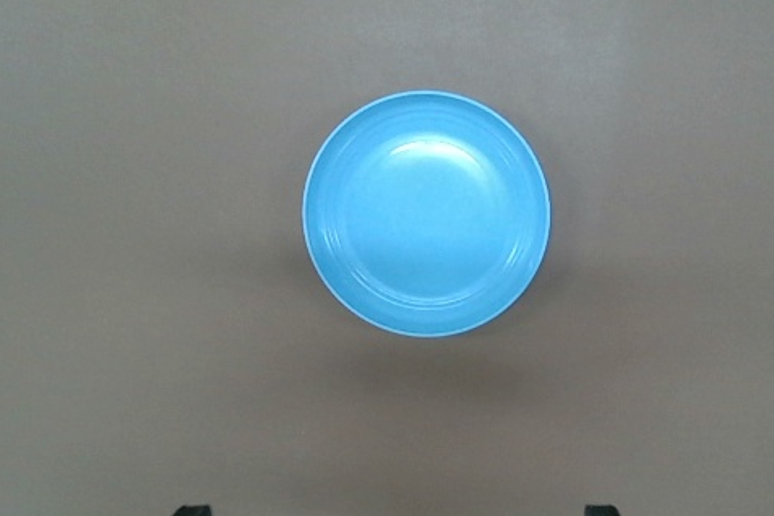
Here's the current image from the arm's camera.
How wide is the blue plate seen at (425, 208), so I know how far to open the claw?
~7.7in
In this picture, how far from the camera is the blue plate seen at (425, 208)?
~20.4in
